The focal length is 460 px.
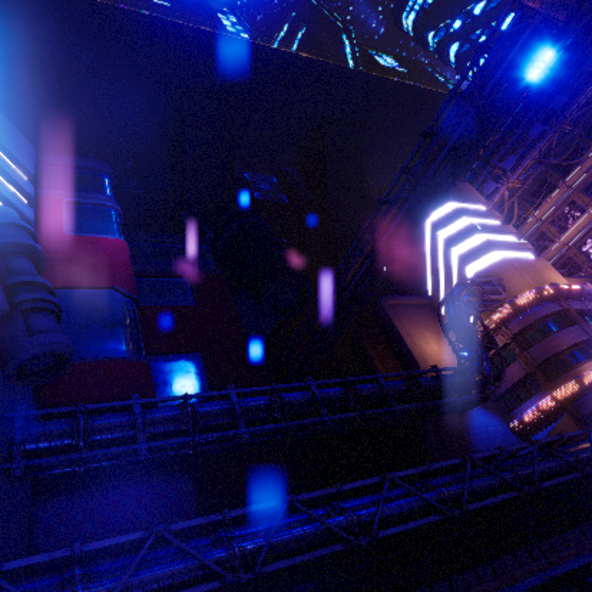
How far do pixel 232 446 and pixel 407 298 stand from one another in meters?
29.8

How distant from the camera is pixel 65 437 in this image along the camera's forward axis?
19.6 m

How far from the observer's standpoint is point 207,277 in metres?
43.5

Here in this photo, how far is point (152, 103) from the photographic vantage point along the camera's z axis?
212 ft

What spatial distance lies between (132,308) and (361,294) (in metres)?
16.8

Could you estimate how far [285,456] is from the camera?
34531 mm

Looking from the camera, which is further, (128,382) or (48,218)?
(48,218)

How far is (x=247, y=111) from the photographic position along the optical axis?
71495 millimetres

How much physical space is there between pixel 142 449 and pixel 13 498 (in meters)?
5.19

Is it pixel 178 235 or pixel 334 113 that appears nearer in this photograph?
pixel 178 235

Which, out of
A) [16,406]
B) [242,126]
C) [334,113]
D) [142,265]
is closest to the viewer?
[16,406]

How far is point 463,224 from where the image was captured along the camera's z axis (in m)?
49.5

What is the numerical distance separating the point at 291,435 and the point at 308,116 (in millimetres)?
63989

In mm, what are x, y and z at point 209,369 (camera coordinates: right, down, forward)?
(-7064, 5753, 36726)

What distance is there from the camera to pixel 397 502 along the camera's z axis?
2025 centimetres

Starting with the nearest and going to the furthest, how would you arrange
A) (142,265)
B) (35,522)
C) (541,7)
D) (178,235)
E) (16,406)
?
(35,522), (16,406), (541,7), (142,265), (178,235)

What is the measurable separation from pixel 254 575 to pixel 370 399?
47.0ft

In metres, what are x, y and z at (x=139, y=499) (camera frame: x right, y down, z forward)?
(-6.99, 8.91, 20.30)

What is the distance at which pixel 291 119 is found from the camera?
76.0 m

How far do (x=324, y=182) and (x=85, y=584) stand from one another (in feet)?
232

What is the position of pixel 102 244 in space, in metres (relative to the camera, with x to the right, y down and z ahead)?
(-13.42, -3.60, 30.21)

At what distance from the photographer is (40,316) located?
17.3 meters

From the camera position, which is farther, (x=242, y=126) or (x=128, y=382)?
(x=242, y=126)
